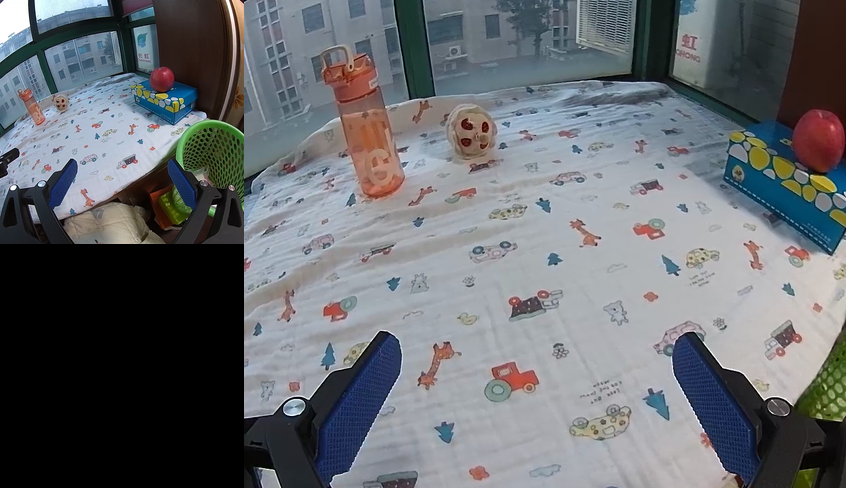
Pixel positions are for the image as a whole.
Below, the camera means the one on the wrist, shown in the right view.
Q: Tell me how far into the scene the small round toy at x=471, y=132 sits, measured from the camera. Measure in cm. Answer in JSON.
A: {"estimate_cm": 50.3}
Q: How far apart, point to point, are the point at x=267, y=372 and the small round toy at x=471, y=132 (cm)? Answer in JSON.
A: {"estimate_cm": 44.0}
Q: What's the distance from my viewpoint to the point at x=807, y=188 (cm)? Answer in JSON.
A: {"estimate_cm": 34.7}
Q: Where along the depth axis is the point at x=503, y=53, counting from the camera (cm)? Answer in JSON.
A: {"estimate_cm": 68.1}
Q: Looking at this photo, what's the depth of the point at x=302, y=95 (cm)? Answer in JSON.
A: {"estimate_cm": 52.2}
